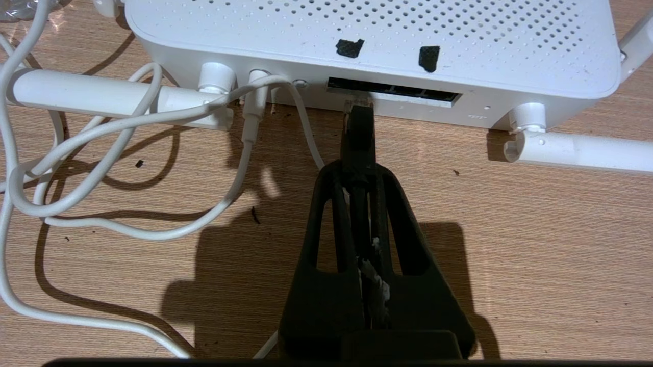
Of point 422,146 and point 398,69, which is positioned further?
point 422,146

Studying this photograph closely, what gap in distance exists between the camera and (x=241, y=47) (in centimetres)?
12.1

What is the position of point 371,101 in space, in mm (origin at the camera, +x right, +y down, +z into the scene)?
(19, -38, 143)

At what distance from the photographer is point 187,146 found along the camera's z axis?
146mm

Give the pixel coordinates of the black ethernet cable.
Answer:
(356, 130)

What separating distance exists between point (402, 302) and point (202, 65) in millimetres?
112

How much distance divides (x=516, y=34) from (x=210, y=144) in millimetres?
135

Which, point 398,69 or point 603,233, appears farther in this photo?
point 603,233

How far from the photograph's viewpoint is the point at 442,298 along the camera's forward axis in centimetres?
7.6

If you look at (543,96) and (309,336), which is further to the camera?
(543,96)

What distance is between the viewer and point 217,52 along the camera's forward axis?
0.397 ft

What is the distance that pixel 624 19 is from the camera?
182 millimetres

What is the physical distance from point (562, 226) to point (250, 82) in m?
0.146

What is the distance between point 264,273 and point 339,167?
0.055m

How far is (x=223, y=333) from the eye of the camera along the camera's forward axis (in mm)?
126

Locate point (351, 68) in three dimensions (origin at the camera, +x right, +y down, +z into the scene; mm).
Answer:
(9, -45, 124)

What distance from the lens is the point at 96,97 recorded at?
0.122m

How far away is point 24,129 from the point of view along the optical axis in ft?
0.465
